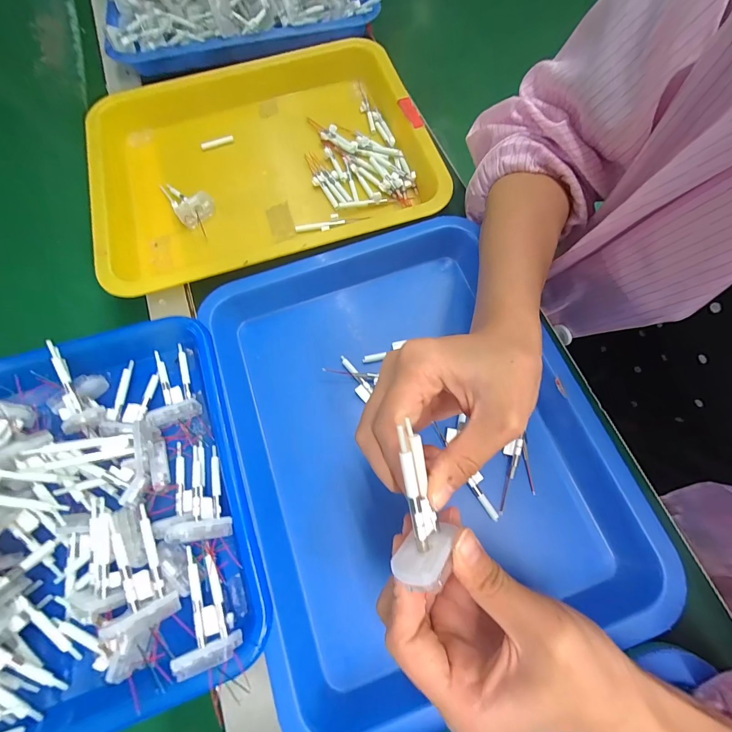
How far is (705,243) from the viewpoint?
0.584ft

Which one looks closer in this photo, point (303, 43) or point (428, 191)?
point (428, 191)

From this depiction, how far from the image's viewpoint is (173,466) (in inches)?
9.94

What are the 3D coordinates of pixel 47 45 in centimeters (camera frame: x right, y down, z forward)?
(-43.0, -43.3, 46.7)

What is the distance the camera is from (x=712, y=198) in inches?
6.71

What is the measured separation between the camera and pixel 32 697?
0.207 m

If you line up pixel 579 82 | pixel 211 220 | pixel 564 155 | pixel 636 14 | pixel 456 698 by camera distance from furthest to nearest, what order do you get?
pixel 211 220
pixel 564 155
pixel 579 82
pixel 636 14
pixel 456 698

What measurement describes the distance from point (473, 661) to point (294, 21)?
604mm

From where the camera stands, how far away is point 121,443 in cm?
23.0

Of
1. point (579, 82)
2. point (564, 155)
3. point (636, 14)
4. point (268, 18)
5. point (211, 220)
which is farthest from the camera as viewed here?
point (268, 18)

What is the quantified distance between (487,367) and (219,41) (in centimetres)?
50.0

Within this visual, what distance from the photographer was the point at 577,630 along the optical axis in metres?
0.140

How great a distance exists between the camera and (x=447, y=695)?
0.451 ft

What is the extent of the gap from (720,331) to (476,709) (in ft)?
0.741

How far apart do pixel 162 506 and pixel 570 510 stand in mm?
302

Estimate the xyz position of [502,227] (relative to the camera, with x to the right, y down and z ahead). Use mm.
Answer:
(101, -102, 255)

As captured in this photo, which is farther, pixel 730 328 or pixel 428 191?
pixel 428 191

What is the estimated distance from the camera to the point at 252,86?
1.298ft

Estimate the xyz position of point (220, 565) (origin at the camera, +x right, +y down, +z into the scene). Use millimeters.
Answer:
(-96, 131, 227)

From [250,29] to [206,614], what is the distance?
568 mm

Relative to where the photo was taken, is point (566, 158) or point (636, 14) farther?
point (566, 158)

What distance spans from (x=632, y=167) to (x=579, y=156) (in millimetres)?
37

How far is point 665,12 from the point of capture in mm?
174
